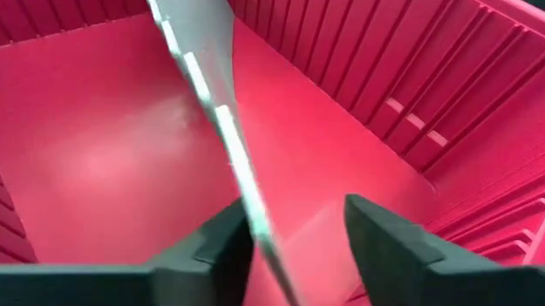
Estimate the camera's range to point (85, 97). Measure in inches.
about 13 inches
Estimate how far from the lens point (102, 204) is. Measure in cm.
about 27 centimeters
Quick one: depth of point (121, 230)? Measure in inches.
about 10 inches
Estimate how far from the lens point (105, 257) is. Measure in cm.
about 24 centimeters
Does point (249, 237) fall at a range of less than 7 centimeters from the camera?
no
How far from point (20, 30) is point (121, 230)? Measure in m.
about 0.33 meters
